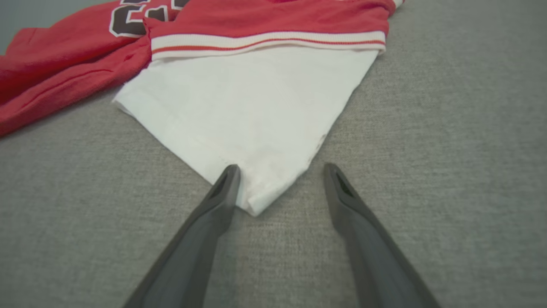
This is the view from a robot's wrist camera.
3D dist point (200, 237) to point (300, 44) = 14.0 cm.
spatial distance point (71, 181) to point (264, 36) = 15.3 cm.
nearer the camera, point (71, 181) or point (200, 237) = Point (200, 237).
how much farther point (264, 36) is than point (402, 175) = 6.4 cm.
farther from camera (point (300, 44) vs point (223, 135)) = Point (300, 44).
